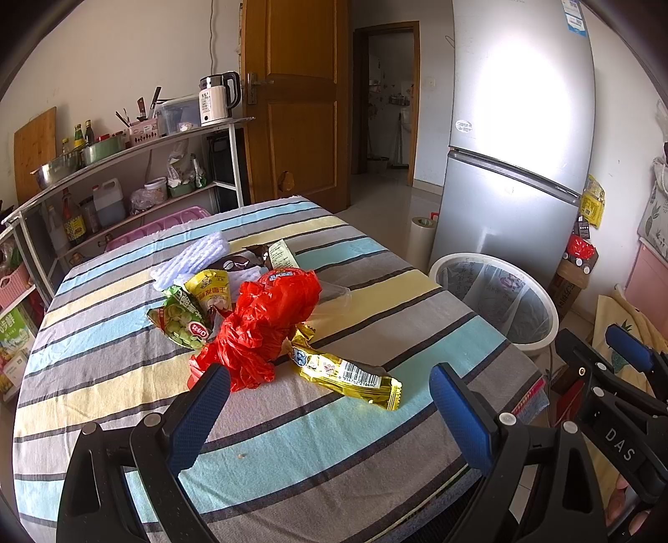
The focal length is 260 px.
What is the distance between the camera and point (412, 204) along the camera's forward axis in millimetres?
2067

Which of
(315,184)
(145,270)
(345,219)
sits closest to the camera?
(145,270)

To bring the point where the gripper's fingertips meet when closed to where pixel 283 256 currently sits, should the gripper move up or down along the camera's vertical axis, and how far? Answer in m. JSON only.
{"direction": "up", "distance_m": 0.077}

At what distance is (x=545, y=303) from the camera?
1.091 ft

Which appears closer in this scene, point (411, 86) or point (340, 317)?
point (340, 317)

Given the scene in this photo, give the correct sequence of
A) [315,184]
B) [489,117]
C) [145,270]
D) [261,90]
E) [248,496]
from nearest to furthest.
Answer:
[248,496] → [145,270] → [489,117] → [261,90] → [315,184]

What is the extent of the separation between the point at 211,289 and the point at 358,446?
0.189 meters

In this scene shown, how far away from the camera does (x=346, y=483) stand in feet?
0.427

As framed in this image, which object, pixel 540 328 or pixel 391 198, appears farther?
pixel 391 198

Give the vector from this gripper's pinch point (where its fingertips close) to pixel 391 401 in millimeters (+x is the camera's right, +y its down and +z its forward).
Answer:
(44, 44, 40)

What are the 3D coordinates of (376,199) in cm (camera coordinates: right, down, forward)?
(39.8, -82.4, 214.6)

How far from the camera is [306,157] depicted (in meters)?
1.397

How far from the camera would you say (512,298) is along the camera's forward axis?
0.419 meters

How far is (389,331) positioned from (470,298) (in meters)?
0.327

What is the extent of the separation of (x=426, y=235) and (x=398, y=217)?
2.607 feet

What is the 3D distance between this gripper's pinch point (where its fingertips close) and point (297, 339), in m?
0.072

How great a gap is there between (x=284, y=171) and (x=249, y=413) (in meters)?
1.421

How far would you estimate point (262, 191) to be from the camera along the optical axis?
130.6 cm

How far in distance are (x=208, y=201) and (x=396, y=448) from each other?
153.9 cm

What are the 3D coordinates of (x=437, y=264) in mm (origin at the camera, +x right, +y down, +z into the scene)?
(180, -47, 408)

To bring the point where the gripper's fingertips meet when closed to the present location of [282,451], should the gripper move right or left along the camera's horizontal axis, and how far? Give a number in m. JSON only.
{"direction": "left", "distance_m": 0.033}

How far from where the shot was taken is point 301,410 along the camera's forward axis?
174mm

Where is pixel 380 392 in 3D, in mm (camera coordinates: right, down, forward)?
(35, 71, 170)

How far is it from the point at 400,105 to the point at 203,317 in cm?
409.8

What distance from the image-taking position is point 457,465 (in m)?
0.131

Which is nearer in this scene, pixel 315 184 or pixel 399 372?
pixel 399 372

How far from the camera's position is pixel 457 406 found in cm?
8.1
